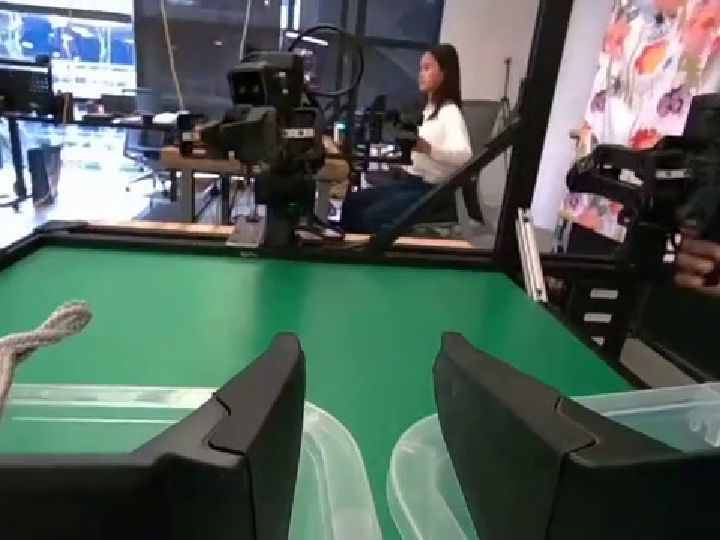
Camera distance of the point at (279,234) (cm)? ~79.1 centimeters
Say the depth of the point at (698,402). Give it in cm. ~21.4 centimeters
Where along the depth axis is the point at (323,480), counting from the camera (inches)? ~5.2 inches
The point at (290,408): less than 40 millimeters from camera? no
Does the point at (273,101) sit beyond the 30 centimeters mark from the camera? yes
